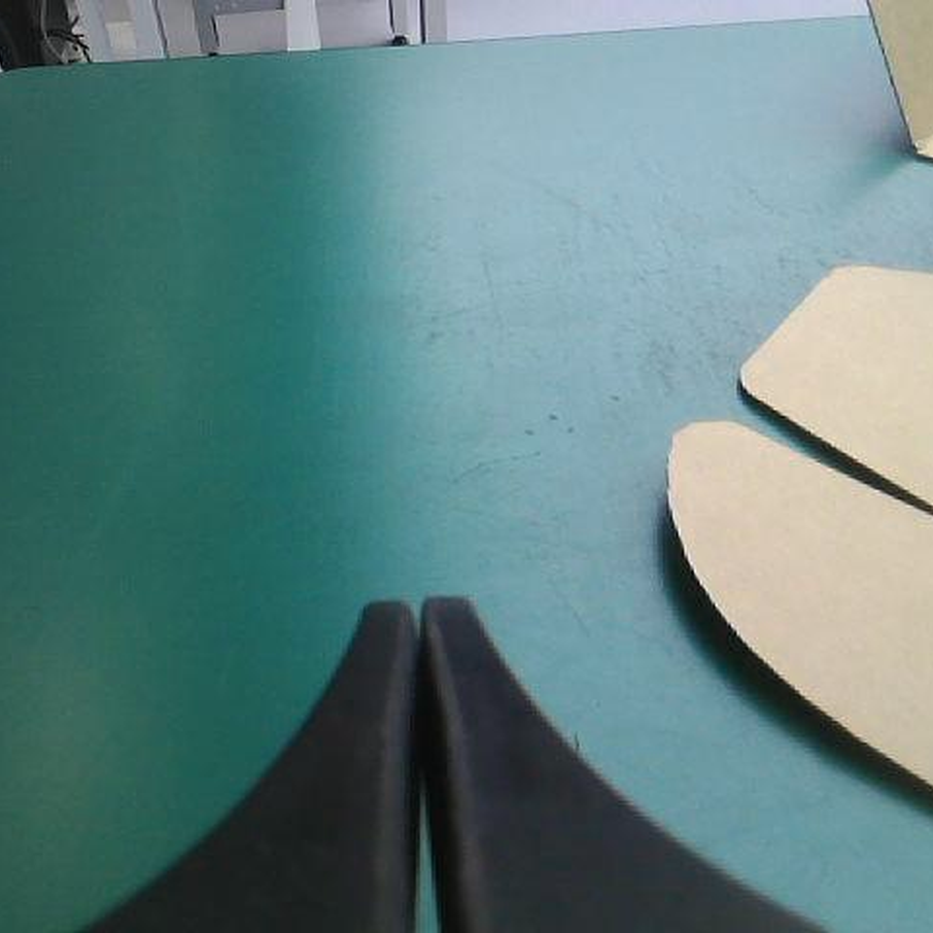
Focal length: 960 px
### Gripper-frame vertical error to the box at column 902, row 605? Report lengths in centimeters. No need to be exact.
down by 10 centimetres

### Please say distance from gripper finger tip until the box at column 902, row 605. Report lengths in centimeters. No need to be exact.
26 centimetres

